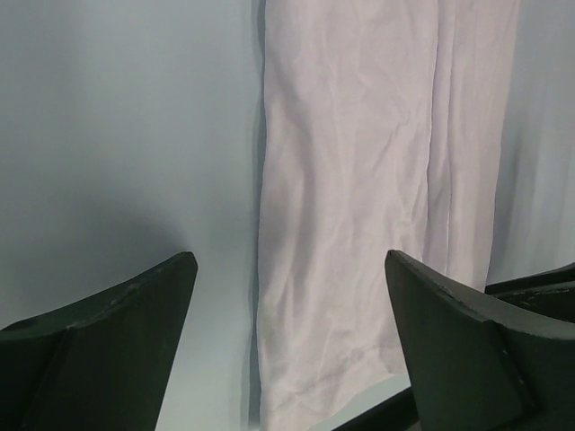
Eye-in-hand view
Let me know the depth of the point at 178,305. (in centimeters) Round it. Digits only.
13
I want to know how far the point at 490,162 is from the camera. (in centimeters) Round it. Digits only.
29
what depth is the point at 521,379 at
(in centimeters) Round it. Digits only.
6
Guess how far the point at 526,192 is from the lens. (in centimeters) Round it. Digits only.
36
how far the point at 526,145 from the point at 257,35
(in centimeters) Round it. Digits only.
31
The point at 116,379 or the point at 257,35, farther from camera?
point at 257,35
